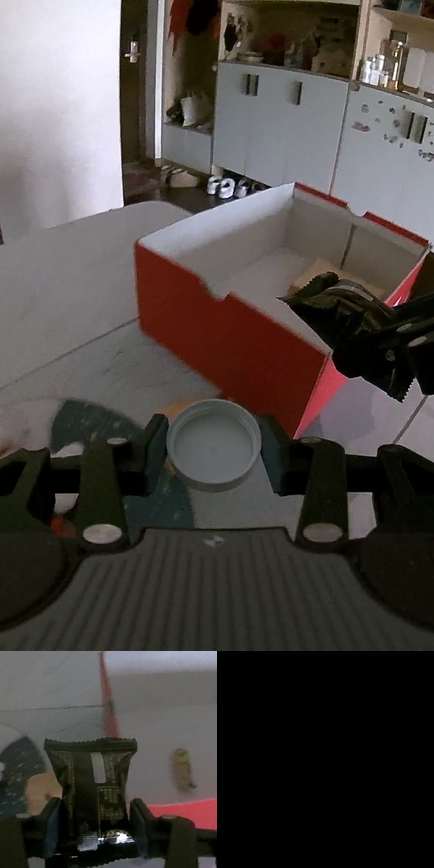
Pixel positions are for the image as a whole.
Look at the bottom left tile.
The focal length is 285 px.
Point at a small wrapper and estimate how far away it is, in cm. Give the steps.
Position in the image: (184, 769)
Opposite edges: (177, 748), (187, 790)
Span in pixels = sqrt((187 - 177)^2 + (790 - 748)^2) = 43 px
True span ≈ 5.1 cm
Distance = focal length * true span / span in pixels = 285 * 5.1 / 43 = 33.8 cm
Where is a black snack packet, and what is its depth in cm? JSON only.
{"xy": [94, 790], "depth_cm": 11.7}
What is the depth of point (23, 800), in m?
0.32
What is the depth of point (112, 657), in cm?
33.2
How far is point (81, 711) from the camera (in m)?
0.42
